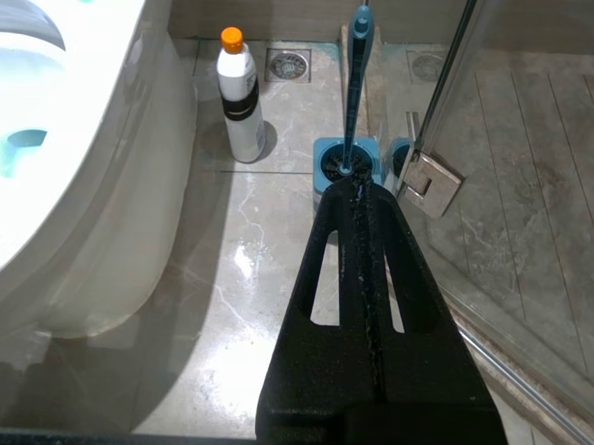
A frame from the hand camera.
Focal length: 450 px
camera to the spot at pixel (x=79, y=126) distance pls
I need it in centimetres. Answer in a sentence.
The depth of the spot at pixel (x=79, y=126) is 38.3 cm.

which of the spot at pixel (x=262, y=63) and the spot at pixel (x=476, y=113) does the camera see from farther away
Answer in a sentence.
Of the spot at pixel (x=262, y=63) and the spot at pixel (x=476, y=113), the one with the larger depth is the spot at pixel (x=262, y=63).

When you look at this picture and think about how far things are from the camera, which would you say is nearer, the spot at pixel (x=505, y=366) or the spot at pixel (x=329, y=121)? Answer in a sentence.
Weighing the spot at pixel (x=505, y=366) against the spot at pixel (x=329, y=121) for camera distance, the nearer is the spot at pixel (x=505, y=366).

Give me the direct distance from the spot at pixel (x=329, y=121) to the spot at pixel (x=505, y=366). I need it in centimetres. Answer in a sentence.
The actual distance between the spot at pixel (x=329, y=121) and the spot at pixel (x=505, y=366) is close to 49.6 cm.

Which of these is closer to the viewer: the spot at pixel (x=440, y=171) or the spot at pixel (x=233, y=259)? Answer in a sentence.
The spot at pixel (x=440, y=171) and the spot at pixel (x=233, y=259) differ in depth, and the closer of them is the spot at pixel (x=440, y=171).

